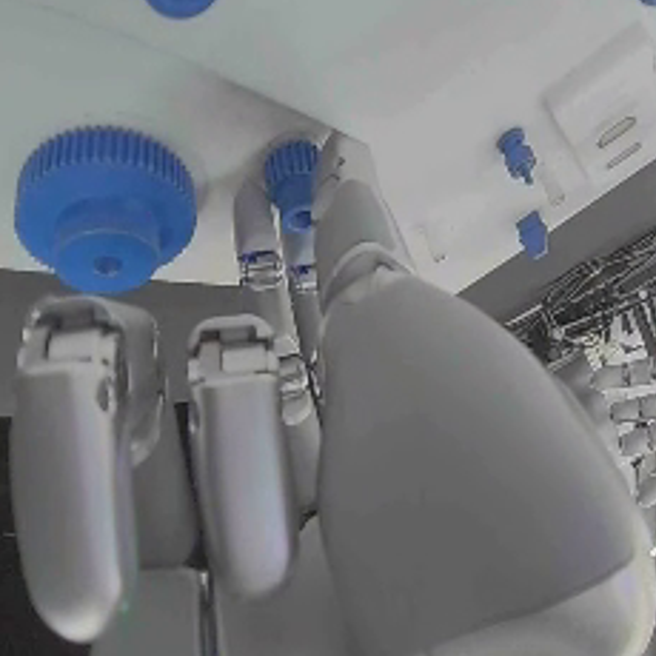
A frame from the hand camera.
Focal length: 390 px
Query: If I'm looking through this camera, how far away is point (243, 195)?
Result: approximately 13.6 centimetres
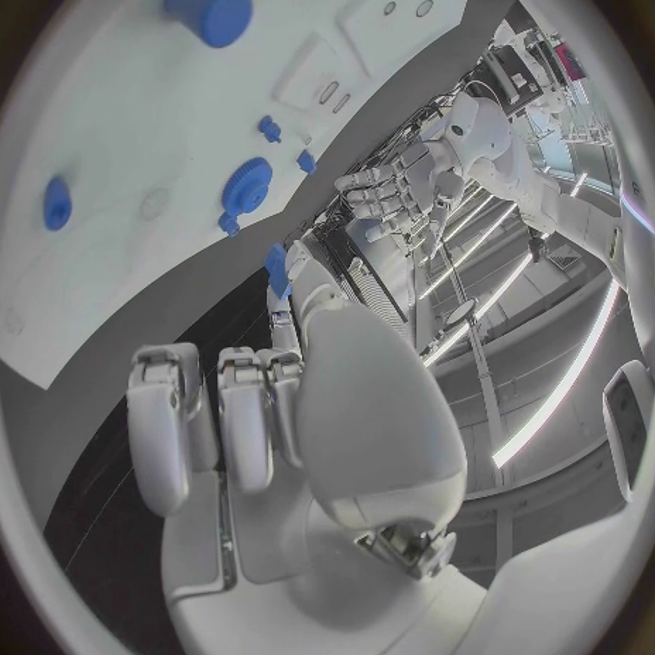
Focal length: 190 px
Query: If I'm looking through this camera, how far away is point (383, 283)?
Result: approximately 64.0 centimetres
